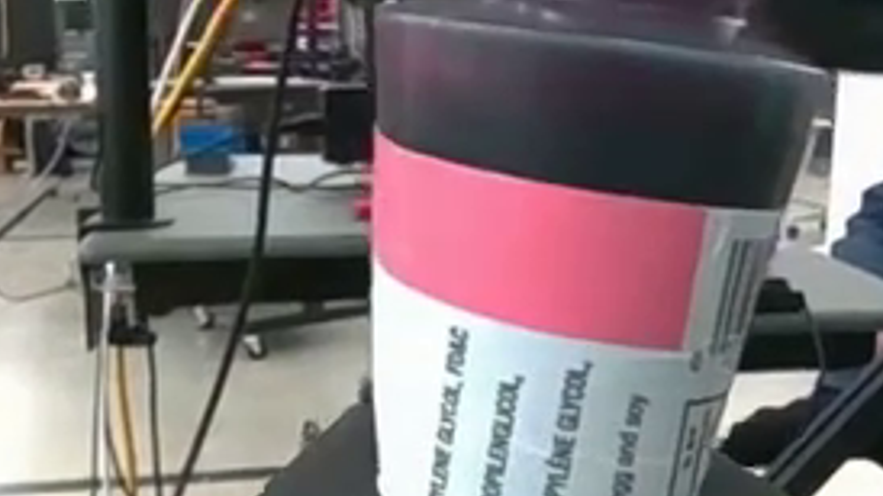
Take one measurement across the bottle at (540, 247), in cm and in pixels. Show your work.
Physical size: about 2.8 cm
Edges: (376, 245), (772, 250)
Apparent size = sqrt((772 - 376)^2 + (250 - 245)^2) = 396 px
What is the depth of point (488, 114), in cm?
6.8
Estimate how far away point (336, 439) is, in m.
0.093
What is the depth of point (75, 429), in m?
2.956
